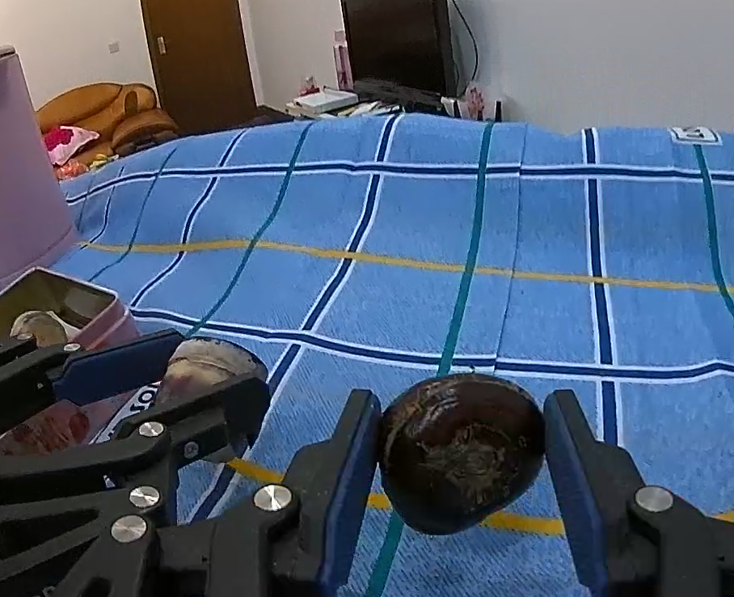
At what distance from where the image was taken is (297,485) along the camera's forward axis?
8.8 cm

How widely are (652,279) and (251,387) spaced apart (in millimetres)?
223

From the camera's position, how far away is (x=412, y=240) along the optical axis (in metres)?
0.315

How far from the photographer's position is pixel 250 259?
1.105 feet

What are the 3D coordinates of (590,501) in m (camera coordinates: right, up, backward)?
(0.037, -0.035, -0.074)

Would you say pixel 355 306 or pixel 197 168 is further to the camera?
pixel 197 168

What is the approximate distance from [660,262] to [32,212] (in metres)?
0.546

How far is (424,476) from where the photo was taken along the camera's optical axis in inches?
4.22

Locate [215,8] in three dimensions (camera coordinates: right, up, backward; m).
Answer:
(-1.434, 2.457, -3.664)

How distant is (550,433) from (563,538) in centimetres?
6.9

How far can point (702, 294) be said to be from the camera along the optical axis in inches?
8.98

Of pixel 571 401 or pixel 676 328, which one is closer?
pixel 571 401

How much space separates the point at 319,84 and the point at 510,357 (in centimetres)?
308.2

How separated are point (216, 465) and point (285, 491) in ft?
0.439

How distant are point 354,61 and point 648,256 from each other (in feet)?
7.139

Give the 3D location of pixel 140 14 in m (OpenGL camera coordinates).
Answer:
(-2.047, 2.319, -3.403)

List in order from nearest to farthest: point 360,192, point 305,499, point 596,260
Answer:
point 305,499 → point 596,260 → point 360,192

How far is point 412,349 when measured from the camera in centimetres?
24.1

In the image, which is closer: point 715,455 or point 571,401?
point 571,401

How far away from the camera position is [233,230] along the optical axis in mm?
367

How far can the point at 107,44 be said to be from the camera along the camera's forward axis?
3.388m

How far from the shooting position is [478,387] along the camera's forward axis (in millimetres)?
110

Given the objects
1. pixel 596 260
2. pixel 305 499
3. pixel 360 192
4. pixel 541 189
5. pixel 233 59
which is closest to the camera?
pixel 305 499
